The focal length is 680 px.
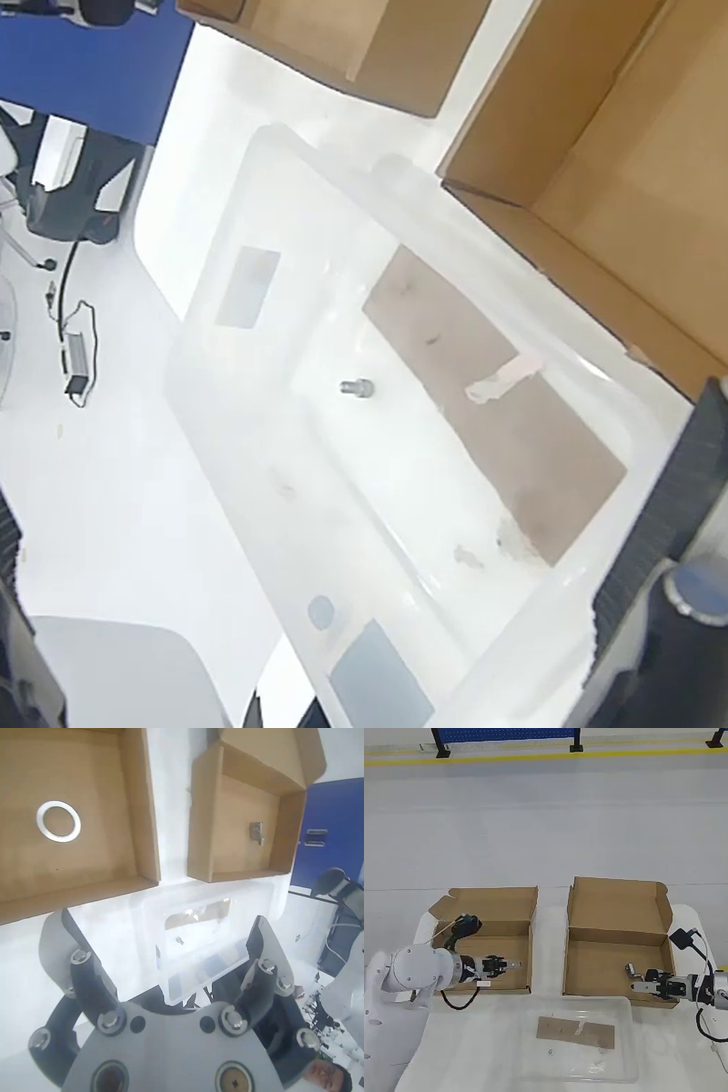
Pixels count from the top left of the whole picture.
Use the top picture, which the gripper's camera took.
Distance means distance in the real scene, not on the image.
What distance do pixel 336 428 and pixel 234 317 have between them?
0.104 metres

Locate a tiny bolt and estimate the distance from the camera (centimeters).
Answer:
[356, 390], 43.5 centimeters

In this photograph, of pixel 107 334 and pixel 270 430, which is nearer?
pixel 270 430

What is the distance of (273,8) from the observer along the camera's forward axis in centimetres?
57.2

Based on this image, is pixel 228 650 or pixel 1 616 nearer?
pixel 1 616

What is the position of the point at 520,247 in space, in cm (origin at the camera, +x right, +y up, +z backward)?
(6.9, 4.9, -29.3)

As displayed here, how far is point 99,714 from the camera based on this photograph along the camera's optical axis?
1.418ft

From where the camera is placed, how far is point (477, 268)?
15.12 inches

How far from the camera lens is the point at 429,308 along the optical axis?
0.406m

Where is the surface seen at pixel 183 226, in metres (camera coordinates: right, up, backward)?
(-0.170, 0.137, -0.661)

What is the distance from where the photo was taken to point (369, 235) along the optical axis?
454 millimetres

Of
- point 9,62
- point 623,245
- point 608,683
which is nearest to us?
point 608,683

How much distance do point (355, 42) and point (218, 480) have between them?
1.039 ft

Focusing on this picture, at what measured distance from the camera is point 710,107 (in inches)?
11.62

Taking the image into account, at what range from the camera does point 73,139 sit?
200.1cm

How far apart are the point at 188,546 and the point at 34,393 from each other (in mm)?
1644

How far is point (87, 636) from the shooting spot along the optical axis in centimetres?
48.4

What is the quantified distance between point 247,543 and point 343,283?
0.190 m
